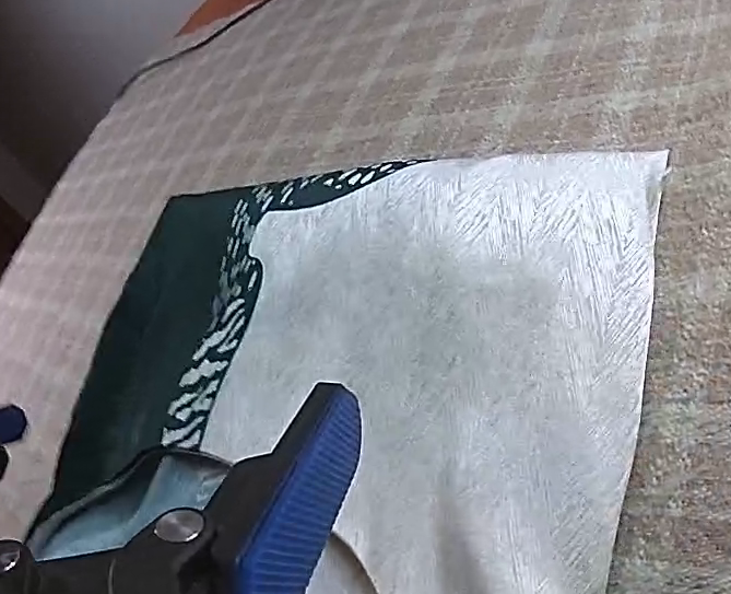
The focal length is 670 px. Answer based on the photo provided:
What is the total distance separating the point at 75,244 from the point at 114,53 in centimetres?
52.7

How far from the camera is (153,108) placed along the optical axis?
0.520m

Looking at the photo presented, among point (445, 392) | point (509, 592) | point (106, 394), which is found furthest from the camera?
point (106, 394)

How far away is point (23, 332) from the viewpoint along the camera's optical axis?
45.8 centimetres

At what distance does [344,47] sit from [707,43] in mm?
221

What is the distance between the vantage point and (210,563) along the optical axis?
81mm

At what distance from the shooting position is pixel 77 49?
0.910 m

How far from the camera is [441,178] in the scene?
0.247 metres

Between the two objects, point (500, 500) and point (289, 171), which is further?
point (289, 171)

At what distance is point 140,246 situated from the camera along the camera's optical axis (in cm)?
39.8

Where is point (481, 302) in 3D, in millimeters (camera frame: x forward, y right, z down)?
(216, 37, 2)

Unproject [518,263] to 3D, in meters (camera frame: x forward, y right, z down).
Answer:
(0.216, 0.050, -0.011)

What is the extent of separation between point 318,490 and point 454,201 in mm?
158

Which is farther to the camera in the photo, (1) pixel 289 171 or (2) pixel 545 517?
(1) pixel 289 171

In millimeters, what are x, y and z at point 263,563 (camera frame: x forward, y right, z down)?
(84, -15, 35)

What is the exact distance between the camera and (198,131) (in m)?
0.436

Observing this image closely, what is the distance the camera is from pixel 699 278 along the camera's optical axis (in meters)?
0.175

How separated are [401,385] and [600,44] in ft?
0.533

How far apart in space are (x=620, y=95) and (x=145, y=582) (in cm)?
22.9

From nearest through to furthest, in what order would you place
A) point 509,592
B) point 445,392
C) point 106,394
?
point 509,592, point 445,392, point 106,394

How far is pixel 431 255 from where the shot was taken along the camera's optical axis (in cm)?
23.8

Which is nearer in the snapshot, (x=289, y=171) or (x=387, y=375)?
(x=387, y=375)

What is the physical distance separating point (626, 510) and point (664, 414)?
0.092ft
